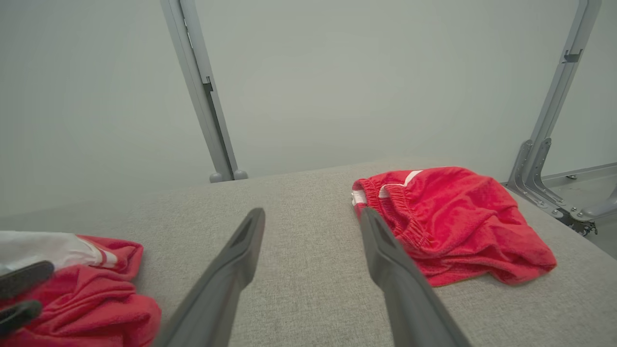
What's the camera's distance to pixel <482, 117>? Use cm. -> around 72.6 cm
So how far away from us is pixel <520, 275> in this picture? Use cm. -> around 18.4 cm
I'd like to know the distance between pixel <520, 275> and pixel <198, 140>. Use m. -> around 0.724 m
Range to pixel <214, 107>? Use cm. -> around 64.9 cm
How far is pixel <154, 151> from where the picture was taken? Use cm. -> around 67.6 cm
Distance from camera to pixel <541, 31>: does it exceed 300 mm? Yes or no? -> yes
